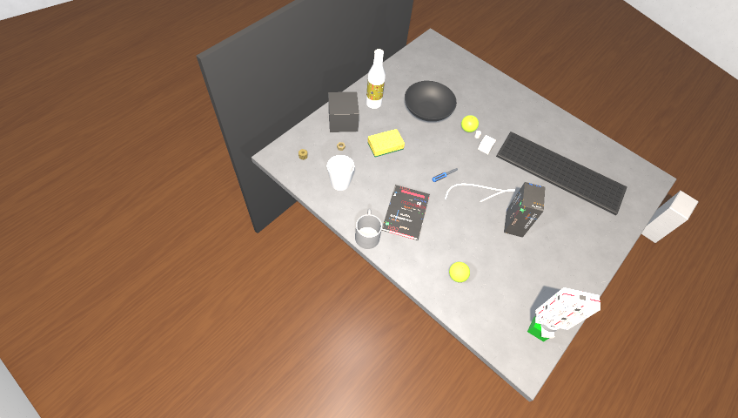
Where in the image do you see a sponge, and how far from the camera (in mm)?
(385, 143), 1510 mm

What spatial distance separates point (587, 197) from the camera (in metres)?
1.471

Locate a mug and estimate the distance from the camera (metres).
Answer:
[368, 228], 1.367 metres

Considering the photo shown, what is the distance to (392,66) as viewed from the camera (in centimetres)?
175.5

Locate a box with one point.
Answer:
[525,209]

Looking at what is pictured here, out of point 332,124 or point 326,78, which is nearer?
point 332,124

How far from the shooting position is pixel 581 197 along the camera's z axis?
4.843ft

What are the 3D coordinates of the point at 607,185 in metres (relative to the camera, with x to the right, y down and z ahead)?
(0.814, -0.082, 1.499)

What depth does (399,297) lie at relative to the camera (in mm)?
1996

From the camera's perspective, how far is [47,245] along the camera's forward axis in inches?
79.31

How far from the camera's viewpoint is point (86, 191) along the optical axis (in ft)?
7.126

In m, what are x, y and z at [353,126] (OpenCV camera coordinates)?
(-0.053, -0.289, 1.545)

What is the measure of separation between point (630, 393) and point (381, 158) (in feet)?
4.771

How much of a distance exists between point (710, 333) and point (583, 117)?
131.8 cm

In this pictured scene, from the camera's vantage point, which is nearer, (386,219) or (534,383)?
(534,383)

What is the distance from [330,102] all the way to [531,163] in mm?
727

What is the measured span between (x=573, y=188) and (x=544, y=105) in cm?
39.4

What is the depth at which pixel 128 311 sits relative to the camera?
74.21 inches

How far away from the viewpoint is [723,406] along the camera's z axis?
6.050 ft

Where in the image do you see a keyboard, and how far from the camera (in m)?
[563, 172], 1.514 m

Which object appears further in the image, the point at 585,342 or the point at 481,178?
the point at 585,342
